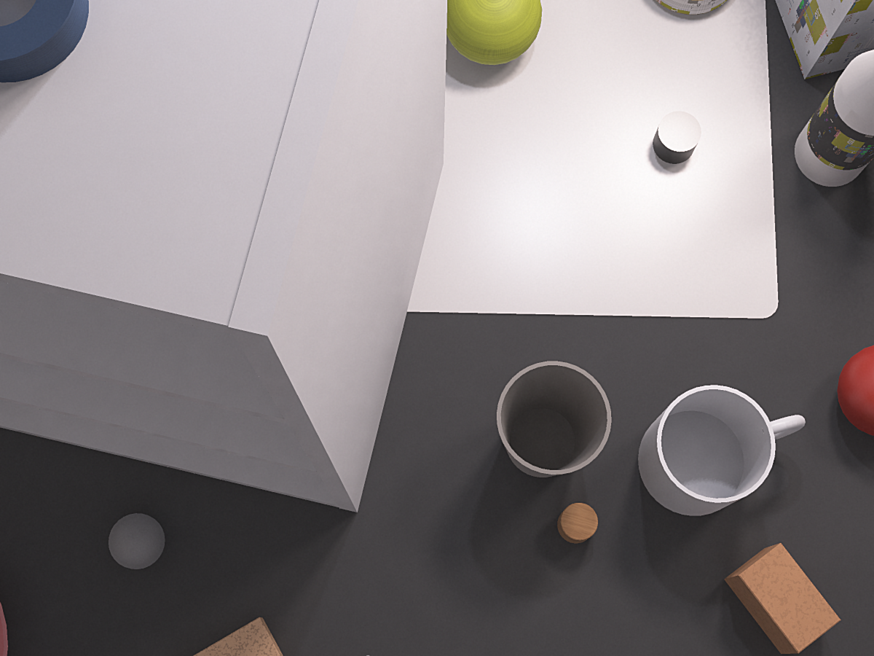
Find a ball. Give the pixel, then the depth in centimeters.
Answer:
(136, 541), 103.0 centimeters

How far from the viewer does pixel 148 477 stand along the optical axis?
42.69 inches

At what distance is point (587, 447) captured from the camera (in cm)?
102.8

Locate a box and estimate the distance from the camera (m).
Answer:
[782,600], 1.011 m

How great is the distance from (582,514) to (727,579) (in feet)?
0.412

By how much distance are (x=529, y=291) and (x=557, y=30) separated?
236 mm

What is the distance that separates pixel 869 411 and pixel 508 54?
0.407 m

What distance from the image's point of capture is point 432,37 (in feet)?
2.712

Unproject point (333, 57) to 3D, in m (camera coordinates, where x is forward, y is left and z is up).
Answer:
(0.515, 0.039, 0.103)

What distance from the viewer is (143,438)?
107.5cm

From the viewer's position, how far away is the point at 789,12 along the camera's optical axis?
1.159 metres

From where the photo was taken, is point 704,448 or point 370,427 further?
point 704,448

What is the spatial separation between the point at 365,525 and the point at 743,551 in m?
0.300

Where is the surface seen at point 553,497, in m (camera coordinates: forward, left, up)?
(1.082, -0.093, -0.135)

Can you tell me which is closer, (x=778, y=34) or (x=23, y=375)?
(x=23, y=375)

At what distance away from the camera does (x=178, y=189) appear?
0.502 meters

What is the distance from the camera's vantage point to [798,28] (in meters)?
1.148

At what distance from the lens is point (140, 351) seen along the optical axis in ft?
2.261

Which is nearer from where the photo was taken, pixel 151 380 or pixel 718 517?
pixel 151 380
